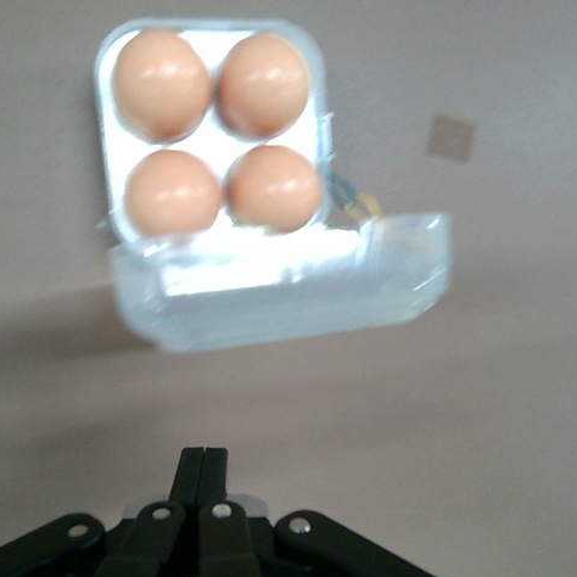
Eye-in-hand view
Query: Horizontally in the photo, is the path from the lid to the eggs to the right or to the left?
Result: left
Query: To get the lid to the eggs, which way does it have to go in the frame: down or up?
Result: up
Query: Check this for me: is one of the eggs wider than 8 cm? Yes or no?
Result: no
